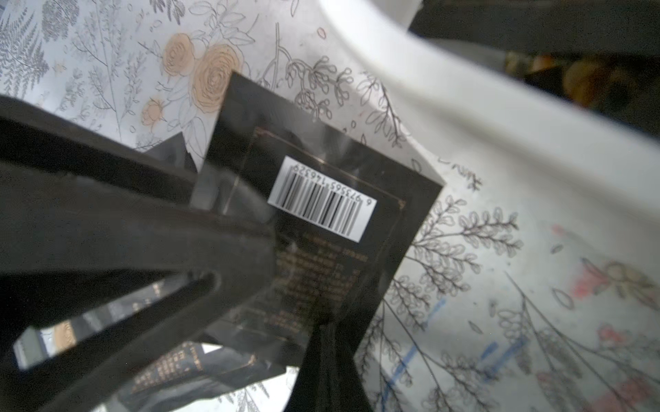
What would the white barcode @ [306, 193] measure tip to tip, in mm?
35 mm end to end.
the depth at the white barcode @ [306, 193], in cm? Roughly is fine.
8 cm from the camera.
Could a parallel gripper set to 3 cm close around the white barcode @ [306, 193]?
Yes
